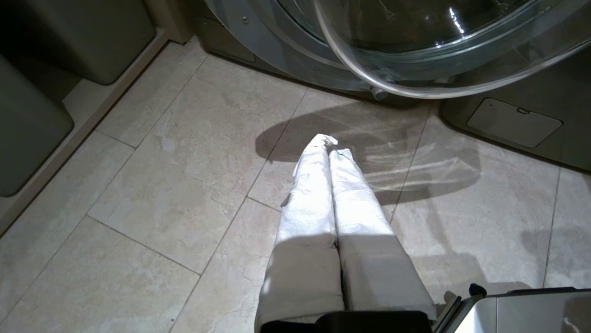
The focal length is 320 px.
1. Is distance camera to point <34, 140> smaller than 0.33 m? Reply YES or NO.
NO
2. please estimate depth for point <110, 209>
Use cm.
about 78.8 cm
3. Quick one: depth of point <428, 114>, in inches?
about 34.2 in
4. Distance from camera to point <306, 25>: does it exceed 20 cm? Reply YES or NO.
YES
